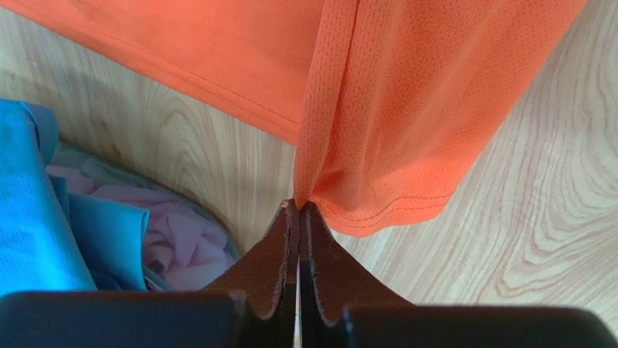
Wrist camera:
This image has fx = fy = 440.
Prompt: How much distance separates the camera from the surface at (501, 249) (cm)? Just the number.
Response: 21.9

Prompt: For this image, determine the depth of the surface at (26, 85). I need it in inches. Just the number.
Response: 12.8

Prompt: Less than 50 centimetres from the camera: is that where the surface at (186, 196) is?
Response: yes

